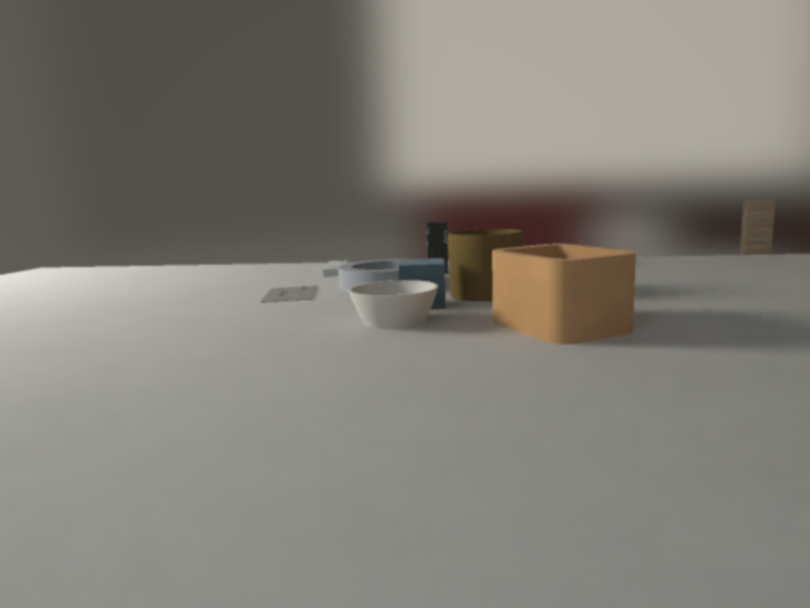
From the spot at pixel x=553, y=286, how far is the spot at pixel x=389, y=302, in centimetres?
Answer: 13 cm
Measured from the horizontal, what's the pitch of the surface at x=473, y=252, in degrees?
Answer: 89 deg
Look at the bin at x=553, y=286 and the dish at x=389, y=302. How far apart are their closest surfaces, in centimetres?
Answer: 4 cm
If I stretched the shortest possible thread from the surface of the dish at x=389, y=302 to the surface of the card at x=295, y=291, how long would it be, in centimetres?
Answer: 11 cm
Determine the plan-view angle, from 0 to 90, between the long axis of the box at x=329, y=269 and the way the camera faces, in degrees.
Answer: 2 deg
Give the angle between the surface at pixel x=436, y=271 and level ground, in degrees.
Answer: 89 deg
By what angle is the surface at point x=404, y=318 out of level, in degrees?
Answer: 65 deg
